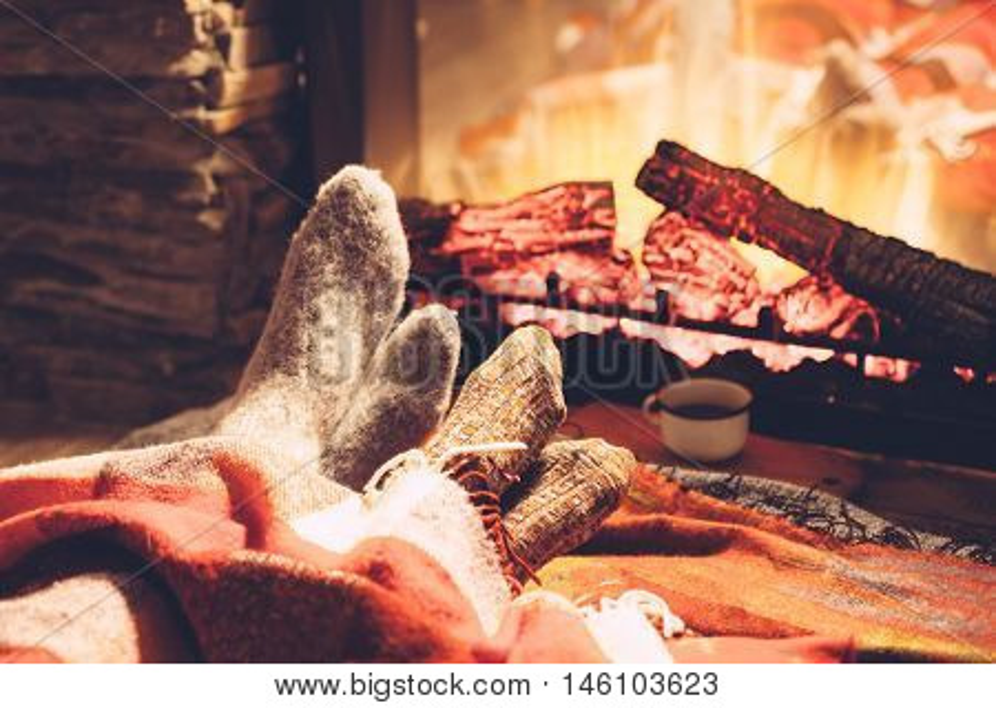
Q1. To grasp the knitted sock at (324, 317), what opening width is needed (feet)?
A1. About 0.3 ft.

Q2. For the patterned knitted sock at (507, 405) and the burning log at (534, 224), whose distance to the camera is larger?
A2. The burning log.

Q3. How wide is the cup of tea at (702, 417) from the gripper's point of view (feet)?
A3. About 0.3 ft.

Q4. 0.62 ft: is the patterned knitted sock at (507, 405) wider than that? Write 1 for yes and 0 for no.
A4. 0

